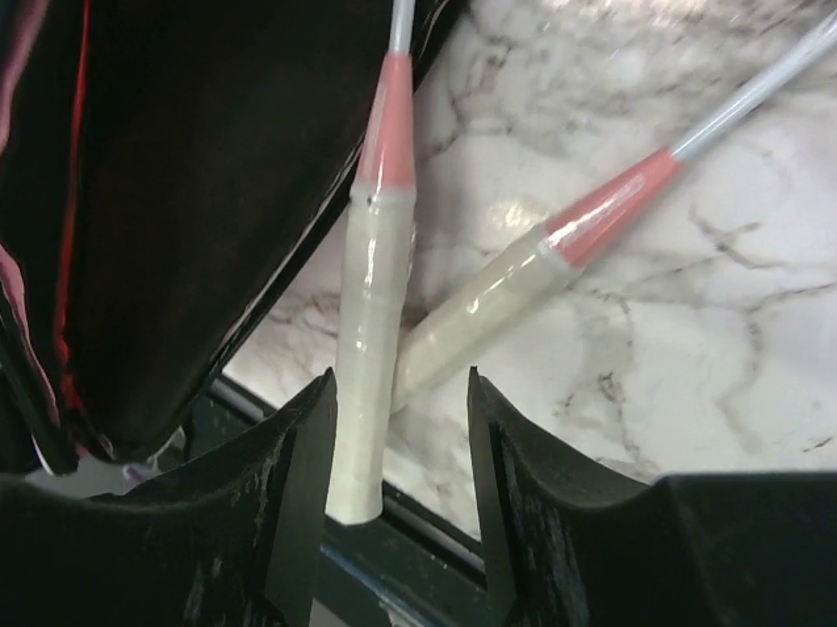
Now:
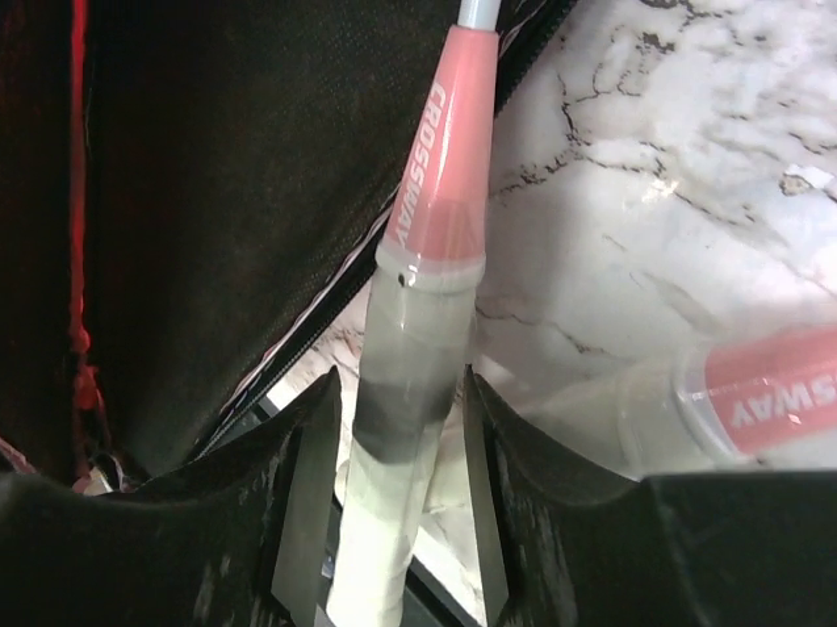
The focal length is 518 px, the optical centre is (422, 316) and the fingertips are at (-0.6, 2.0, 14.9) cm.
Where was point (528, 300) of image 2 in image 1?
[447, 231]
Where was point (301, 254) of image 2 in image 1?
[269, 236]
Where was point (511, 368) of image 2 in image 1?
[442, 282]
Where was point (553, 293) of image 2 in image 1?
[462, 221]
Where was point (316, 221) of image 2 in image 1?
[278, 214]
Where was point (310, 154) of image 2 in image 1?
[272, 171]
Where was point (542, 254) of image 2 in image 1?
[452, 197]
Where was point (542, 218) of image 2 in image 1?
[448, 174]
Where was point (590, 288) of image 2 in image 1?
[484, 211]
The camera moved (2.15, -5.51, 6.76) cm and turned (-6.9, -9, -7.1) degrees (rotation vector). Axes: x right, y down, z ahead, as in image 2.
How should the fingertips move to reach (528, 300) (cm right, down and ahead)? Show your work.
Same point in image 1: (447, 231)
Lens distortion: small
With the camera's turn undone = (447, 231) rotated by (6.9, 9, 7.1) degrees = (547, 172)
Shift in y = 172 - 300 = -128 px
Pixels from centre = 172 - 316 = -144 px
Depth = (focal length × move down - pixels from centre × move ahead) / shift = (518 × (-5.51) - (-144) × 6.76) / (-128) = (-2854.18 - (-973.44)) / (-128) = -1880.74 / (-128) = 14.7 cm
Right of the camera = (x - centre x) × depth / focal length = (528 - 422) × 14.7 / 518 = 3.0 cm
Down from the camera = (y - centre y) × depth / focal length = (300 - 316) × 14.7 / 518 = -0.5 cm
Offset = (right, down, depth) - fingertips = (3.0, -0.5, 14.7) - (-0.6, 2.0, 14.9) = (3.6, -2.5, -0.2) cm
Between the fingers? no
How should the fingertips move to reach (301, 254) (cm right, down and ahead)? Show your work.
Same point in image 1: (269, 236)
Lens distortion: small
With the camera's turn undone = (269, 236) rotated by (6.9, 9, 7.1) degrees = (366, 161)
Shift in y = 161 - 254 = -93 px
Pixels from centre = 161 - 316 = -155 px
Depth = (focal length × move down - pixels from centre × move ahead) / shift = (518 × (-5.51) - (-155) × 6.76) / (-93) = (-2854.18 - (-1047.8)) / (-93) = -1806.38 / (-93) = 19.4 cm
Right of the camera = (x - centre x) × depth / focal length = (301 - 422) × 19.4 / 518 = -4.5 cm
Down from the camera = (y - centre y) × depth / focal length = (254 - 316) × 19.4 / 518 = -2.3 cm
Offset = (right, down, depth) - fingertips = (-4.5, -2.3, 19.4) - (-0.6, 2.0, 14.9) = (-3.9, -4.3, 4.5) cm
Between the fingers? no
